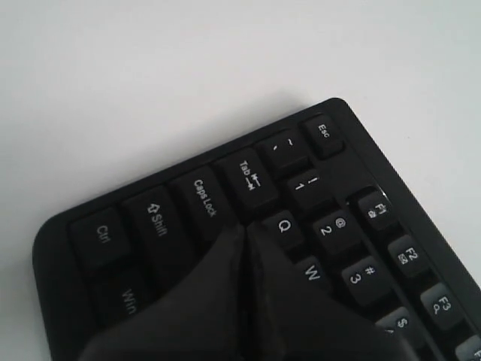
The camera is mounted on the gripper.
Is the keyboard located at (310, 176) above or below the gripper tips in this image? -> above
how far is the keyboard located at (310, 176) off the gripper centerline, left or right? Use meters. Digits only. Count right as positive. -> 0.026
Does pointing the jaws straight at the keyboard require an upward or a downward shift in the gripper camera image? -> up
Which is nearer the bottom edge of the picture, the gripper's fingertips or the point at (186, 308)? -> the point at (186, 308)
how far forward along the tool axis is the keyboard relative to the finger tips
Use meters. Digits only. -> 0.034
